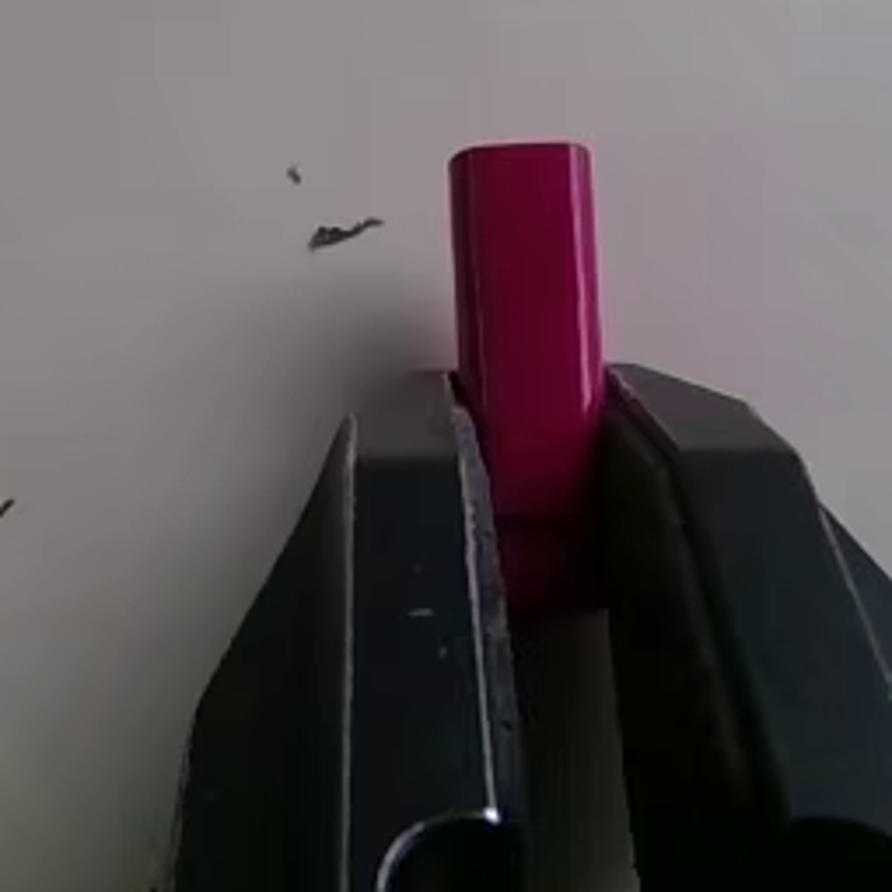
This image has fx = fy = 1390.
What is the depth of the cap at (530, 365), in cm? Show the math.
Real span ≈ 3.3 cm
Opposite edges: (515, 146), (548, 610)
Span in the image = √((548 - 515)² + (610 - 146)²) = 465 px
Distance from the camera = focal length × real span / span in the image = 1390 × 3.3 / 465 = 9.9 cm
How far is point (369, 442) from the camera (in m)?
0.08
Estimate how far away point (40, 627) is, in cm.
10.1
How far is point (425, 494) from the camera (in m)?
0.07
